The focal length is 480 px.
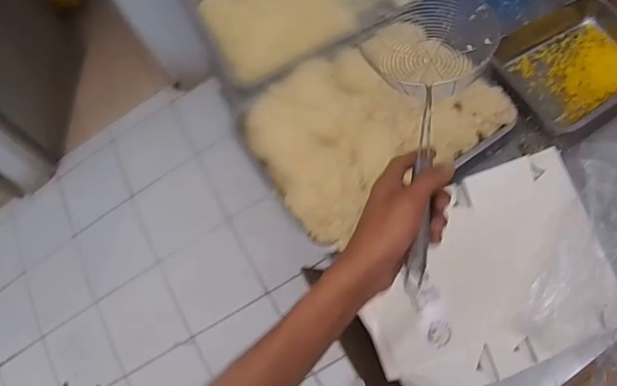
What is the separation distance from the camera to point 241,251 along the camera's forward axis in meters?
1.656

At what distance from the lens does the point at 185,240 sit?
1685 mm

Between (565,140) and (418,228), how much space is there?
49.0cm

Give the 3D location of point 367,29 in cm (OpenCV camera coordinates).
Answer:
(10.0, -28.7, 79.4)

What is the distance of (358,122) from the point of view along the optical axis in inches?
25.93

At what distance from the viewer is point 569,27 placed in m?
0.780

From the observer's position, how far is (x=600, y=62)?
74.5 centimetres

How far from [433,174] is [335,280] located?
113 mm

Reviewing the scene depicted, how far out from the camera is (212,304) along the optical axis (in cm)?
158.1

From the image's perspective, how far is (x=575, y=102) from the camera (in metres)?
0.728

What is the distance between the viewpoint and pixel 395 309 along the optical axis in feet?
2.084

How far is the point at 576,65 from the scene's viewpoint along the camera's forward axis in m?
0.744

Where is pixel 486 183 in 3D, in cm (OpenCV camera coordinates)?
(26.1, -1.6, 66.6)

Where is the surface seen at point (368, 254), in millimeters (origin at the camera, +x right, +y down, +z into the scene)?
(46, 46, 358)
